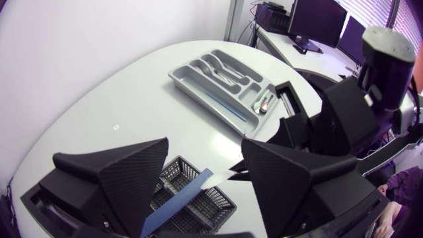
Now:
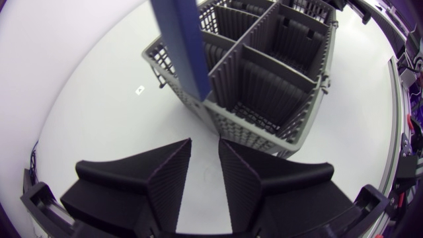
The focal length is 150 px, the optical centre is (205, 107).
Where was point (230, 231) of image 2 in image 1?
out of view
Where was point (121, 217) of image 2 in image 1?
on the gripper
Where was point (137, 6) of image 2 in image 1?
[93, 87]
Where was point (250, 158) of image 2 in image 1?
on the gripper
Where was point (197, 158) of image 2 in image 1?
out of view
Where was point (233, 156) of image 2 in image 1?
on the gripper
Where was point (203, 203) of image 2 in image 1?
out of view
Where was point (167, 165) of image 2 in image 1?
on the gripper
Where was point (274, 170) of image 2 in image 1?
on the gripper
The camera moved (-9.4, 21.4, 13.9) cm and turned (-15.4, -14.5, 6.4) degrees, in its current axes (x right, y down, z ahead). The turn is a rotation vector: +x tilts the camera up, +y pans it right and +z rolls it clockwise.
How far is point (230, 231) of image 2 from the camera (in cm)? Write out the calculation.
Match in image 1: out of view, so can't triangulate
Estimated depth ≈ 14.5 cm
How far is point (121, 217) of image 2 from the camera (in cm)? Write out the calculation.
Match in image 1: it moves with the camera, so can't triangulate
Estimated depth ≈ 2.8 cm
